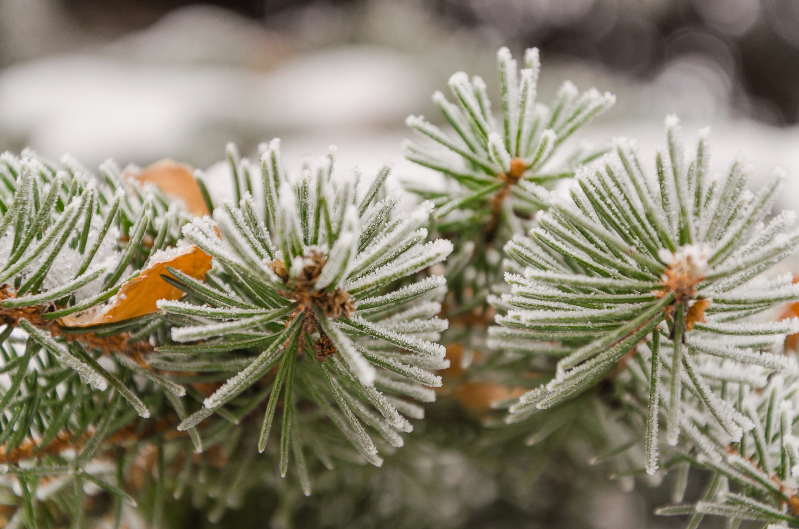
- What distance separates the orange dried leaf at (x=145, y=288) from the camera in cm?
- about 11 centimeters
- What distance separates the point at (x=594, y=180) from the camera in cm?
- about 10 centimeters
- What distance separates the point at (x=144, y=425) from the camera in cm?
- about 13 centimeters
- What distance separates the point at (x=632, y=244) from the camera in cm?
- about 10 centimeters
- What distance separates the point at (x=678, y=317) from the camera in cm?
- about 10 centimeters
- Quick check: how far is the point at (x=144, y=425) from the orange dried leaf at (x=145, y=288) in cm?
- about 4 centimeters
